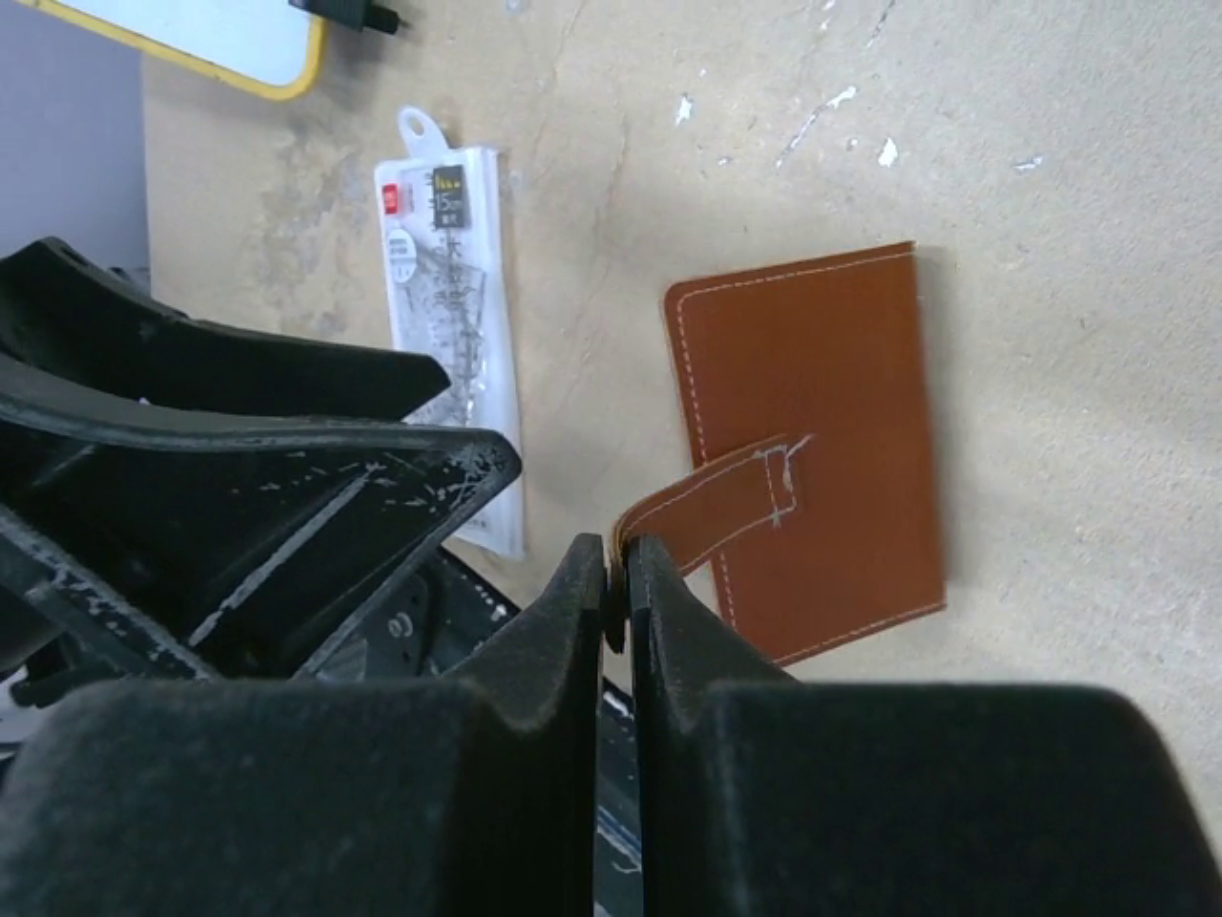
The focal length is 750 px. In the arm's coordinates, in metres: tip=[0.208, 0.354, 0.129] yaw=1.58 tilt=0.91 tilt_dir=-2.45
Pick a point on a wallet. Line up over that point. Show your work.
Wallet: pixel (808, 501)
Where the gripper would land: (852, 452)
Gap right in the image ≈ 0.010 m, ignoring height (the point only appears left of the landing spot because of the viewpoint)
Gap up in the image ≈ -0.003 m
Image right, in the arm's axes = (cos(yaw), sin(yaw)) = (cos(1.58), sin(1.58)) = (-0.009, 1.000)
Image up, in the arm's axes = (-sin(yaw), cos(yaw)) = (-1.000, -0.009)
Move = gap right * image right + gap up * image up = 0.010 * (-0.009, 1.000) + (-0.003) * (-1.000, -0.009) = (0.003, 0.010) m
Goal = tip + move = (0.208, 0.354) + (0.003, 0.010) = (0.211, 0.364) m
Distance to move = sqrt(0.003^2 + 0.010^2) = 0.010 m
Lined up before moving (within 0.02 m)? 0.010 < 0.02, so yes
